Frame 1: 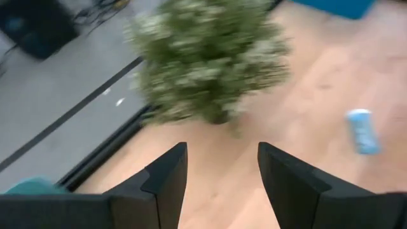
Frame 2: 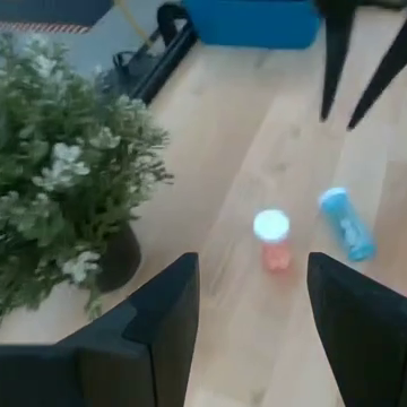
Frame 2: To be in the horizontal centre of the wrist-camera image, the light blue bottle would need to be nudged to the left.
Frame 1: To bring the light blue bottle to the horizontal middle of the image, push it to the left.
